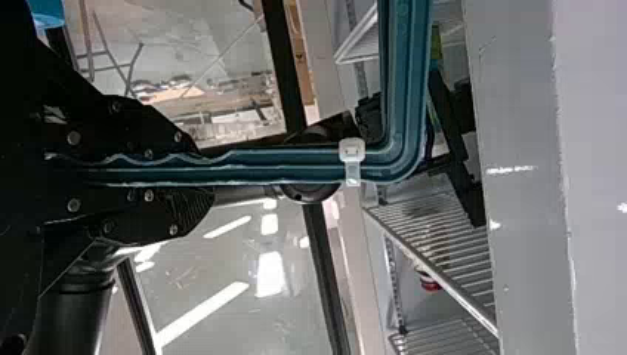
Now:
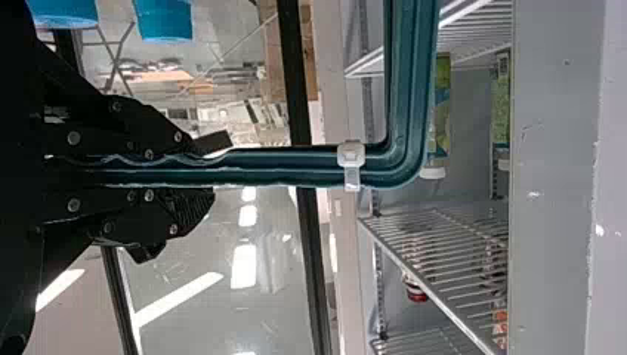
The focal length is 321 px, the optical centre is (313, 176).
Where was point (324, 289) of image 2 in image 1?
[337, 287]
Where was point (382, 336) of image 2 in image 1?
[401, 330]
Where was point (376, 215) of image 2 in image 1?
[382, 203]
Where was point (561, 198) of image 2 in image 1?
[526, 121]
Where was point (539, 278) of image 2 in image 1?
[516, 224]
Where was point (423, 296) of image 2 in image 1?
[436, 284]
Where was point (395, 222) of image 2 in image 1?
[401, 209]
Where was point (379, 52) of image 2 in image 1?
[360, 27]
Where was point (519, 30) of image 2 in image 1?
out of view
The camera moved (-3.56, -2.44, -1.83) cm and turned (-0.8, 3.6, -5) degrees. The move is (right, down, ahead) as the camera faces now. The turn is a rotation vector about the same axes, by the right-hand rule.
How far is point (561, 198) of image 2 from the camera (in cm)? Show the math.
Same point in image 1: (526, 121)
Lens distortion: small
Corrected for the turn = (526, 121) rotated by (0.8, -3.6, 5) degrees = (502, 136)
Parallax in y = 136 - 198 = -62 px
Pixels from centre = 136 - 176 = -40 px
Depth = (focal length * move down - pixels from centre * move ahead) / parallax = (321 * (-2.44) - (-40) * (-1.83)) / (-62) = (-783.24 - 73.2) / (-62) = -856.44 / (-62) = 13.8 cm
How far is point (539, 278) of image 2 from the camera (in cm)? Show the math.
Same point in image 1: (516, 224)
Lens distortion: small
Corrected for the turn = (516, 224) rotated by (0.8, -3.6, 5) degrees = (484, 234)
Parallax in x = 484 - 539 = -55 px
Pixels from centre = 484 - 313 = 171 px
Depth = (focal length * move right - pixels from centre * move ahead) / parallax = (321 * (-3.56) - 171 * (-1.83)) / (-55) = (-1142.76 - (-312.93)) / (-55) = -829.83 / (-55) = 15.1 cm
